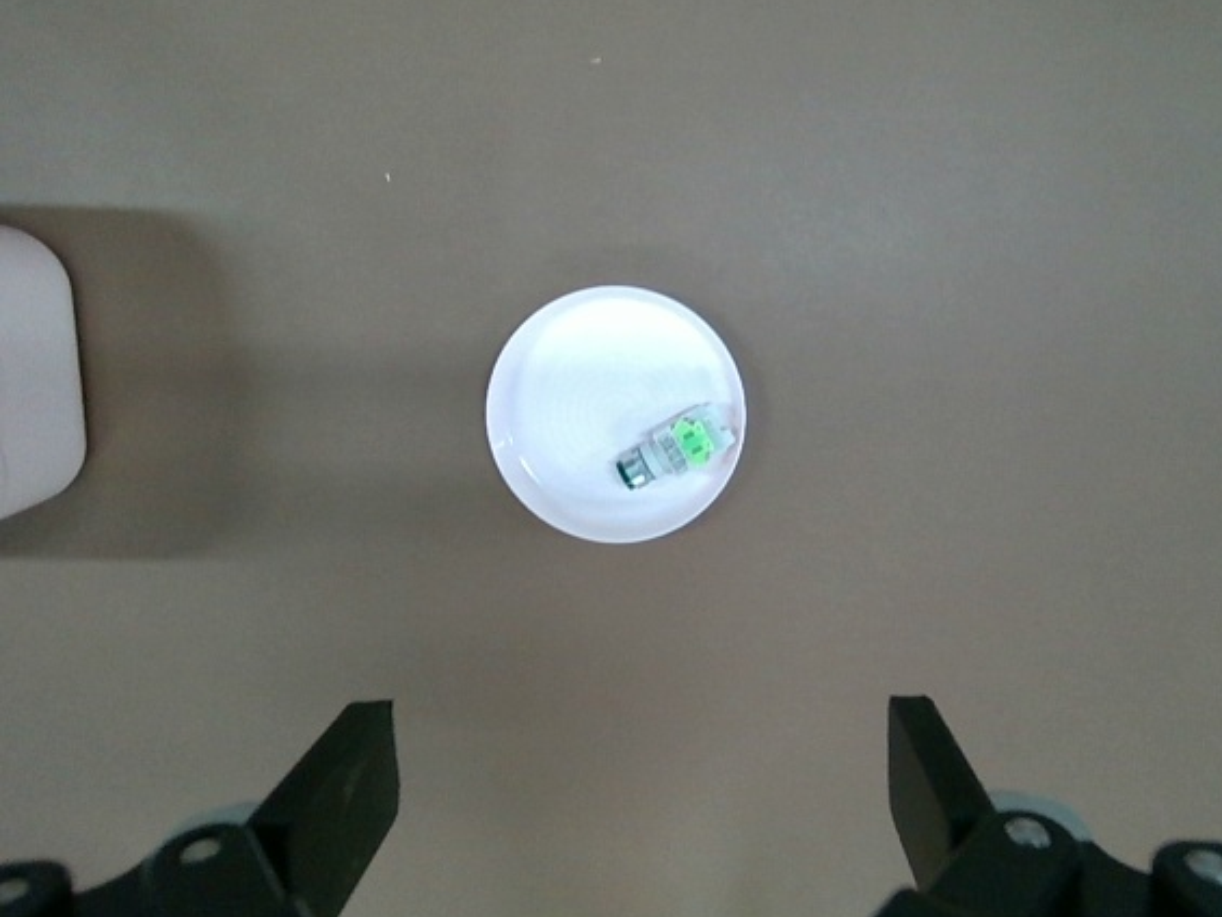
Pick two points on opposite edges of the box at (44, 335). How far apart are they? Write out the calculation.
Physical size ≈ 17.9 cm
Opposite edges: (44, 243), (44, 502)
Size in the image = 502 - 243 = 259 px
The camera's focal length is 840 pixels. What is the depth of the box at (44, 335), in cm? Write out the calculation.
Depth = focal length * physical size / size in the image = 840 * 17.9 / 259 = 58.1 cm
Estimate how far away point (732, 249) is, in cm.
59.5
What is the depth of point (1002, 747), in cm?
64.9
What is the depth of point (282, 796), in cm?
11.6
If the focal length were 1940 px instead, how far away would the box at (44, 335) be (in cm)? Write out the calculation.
Depth = focal length * physical size / size in the image = 1940 * 17.9 / 259 = 134.1 cm
